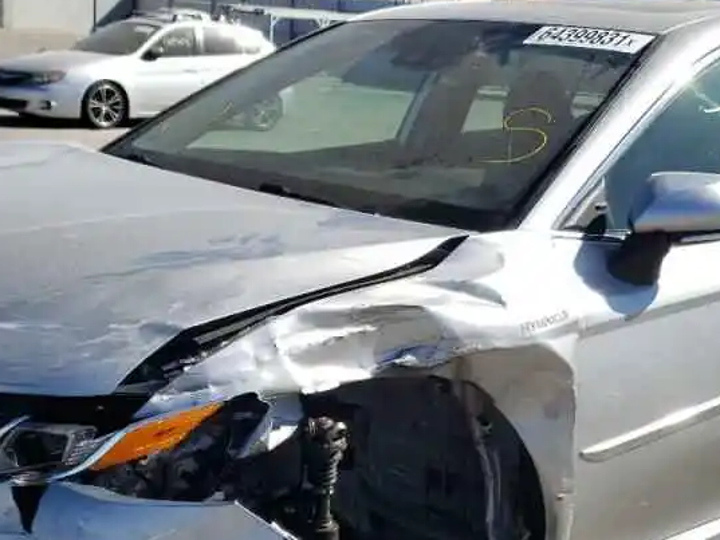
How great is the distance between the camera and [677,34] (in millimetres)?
3705

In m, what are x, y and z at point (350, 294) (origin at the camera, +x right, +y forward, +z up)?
(-0.02, 2.71, -0.05)

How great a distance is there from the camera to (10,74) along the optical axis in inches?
710

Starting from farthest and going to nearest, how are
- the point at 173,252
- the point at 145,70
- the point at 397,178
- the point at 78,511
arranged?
the point at 145,70 > the point at 397,178 > the point at 173,252 > the point at 78,511

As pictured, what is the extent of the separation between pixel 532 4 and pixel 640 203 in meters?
1.34

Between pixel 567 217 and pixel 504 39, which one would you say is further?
pixel 504 39

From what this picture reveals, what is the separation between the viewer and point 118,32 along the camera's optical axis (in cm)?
1915

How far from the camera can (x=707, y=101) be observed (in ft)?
11.9

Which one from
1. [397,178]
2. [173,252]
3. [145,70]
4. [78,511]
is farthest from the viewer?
[145,70]

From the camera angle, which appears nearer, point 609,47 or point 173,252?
point 173,252

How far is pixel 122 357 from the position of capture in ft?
7.90

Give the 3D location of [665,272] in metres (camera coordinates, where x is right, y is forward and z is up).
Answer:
(0.71, 3.27, -0.01)

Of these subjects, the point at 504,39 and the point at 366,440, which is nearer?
the point at 366,440

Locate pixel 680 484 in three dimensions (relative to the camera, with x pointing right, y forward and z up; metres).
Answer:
(0.78, 3.38, -0.52)

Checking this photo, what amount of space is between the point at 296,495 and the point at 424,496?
42 centimetres

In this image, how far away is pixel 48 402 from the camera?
240 cm

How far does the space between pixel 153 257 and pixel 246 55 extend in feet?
57.1

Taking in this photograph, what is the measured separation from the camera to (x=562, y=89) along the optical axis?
11.8 ft

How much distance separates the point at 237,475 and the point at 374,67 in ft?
5.87

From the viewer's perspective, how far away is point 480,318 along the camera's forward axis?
2.84m

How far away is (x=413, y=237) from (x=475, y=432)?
1.44 ft

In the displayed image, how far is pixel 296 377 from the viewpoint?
256cm

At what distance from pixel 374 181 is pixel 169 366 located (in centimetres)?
117
